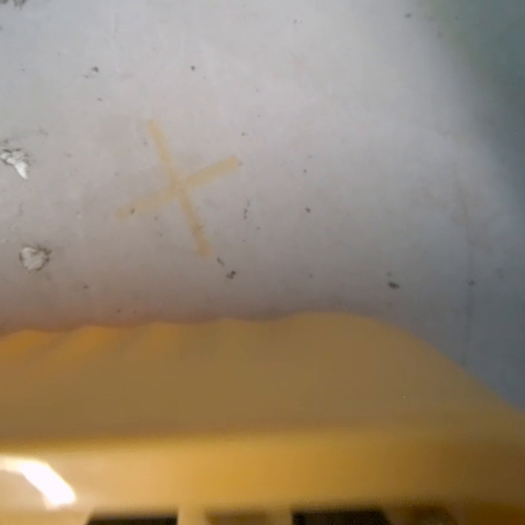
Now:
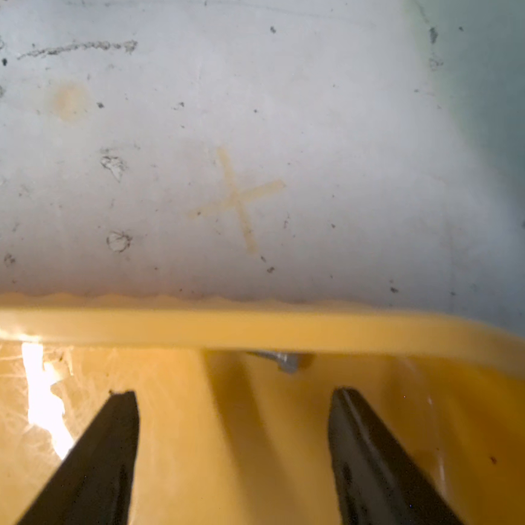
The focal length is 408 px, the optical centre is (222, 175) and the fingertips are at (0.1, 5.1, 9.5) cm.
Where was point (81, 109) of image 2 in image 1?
out of view
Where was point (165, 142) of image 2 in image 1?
[79, 123]
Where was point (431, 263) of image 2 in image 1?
[441, 246]
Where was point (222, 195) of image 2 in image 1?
[160, 184]
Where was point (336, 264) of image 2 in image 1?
[316, 259]
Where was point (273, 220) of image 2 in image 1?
[229, 210]
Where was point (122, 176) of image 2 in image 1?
[30, 173]
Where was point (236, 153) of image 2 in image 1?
[173, 126]
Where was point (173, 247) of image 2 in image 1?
[103, 258]
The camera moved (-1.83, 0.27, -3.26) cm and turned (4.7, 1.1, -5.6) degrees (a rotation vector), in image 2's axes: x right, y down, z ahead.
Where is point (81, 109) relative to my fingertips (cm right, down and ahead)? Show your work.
Same point in image 1: out of view, so can't triangulate
Estimated depth ≈ 13.8 cm
Right of the camera = (x - centre x) · depth / focal length = (81 - 222) · 13.8 / 408 = -4.8 cm
Down from the camera = (y - centre y) · depth / focal length = (109 - 175) · 13.8 / 408 = -2.2 cm
Offset = (right, down, depth) - fingertips = (-4.8, -2.2, 13.8) - (0.1, 5.1, 9.5) = (-4.9, -7.3, 4.3) cm
If I closed now, would that point be between the fingertips? no
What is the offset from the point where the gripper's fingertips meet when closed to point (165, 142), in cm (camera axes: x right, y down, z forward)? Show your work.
Same point in image 1: (79, 123)
Lens distortion: small
Corrected for the turn = (79, 123) rotated by (-4.7, -1.1, 5.6) degrees = (76, 142)
Disparity in x = 76 - 165 = -89 px
Pixels from centre = 76 - 222 = -146 px
Depth = (focal length · move right - pixels from centre · move ahead) / disparity = (408 · (-1.83) - (-146) · (-3.26)) / (-89) = (-746.64 - 475.96) / (-89) = -1222.6 / (-89) = 13.7 cm
Right of the camera = (x - centre x) · depth / focal length = (165 - 222) · 13.7 / 408 = -1.9 cm
Down from the camera = (y - centre y) · depth / focal length = (142 - 175) · 13.7 / 408 = -1.1 cm
Offset = (right, down, depth) - fingertips = (-1.9, -1.1, 13.7) - (0.1, 5.1, 9.5) = (-2.0, -6.2, 4.2) cm
If I closed now, would that point be between the fingertips? no
